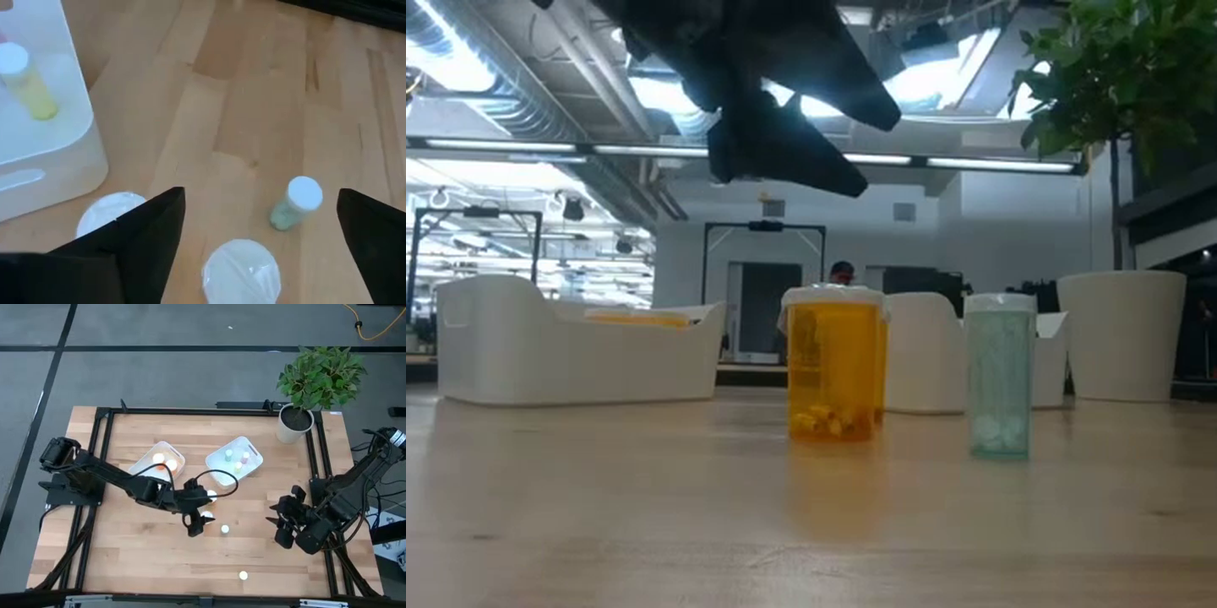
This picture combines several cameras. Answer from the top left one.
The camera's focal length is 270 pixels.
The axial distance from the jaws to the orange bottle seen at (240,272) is 29 millimetres.
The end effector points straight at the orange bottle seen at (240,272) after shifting 8 millimetres to the left and 62 millimetres down.
